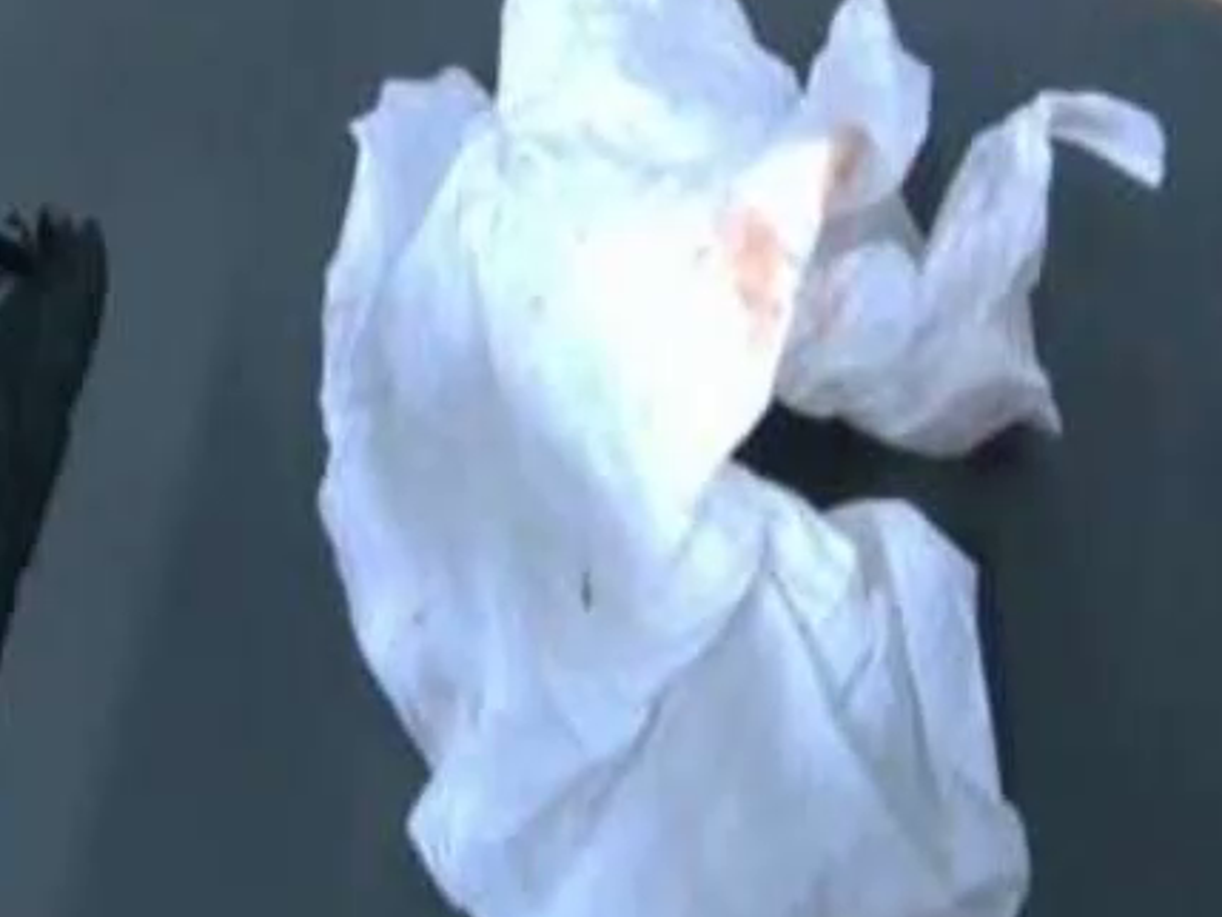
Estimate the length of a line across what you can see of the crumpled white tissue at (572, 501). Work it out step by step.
True size ~ 5.9 cm
Opposite edges: (325, 456), (975, 576)
Size in the image = sqrt((975 - 325)**2 + (576 - 456)**2) = 661 px
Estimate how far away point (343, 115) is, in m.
0.151
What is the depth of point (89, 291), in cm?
11.9
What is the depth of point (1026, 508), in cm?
14.5
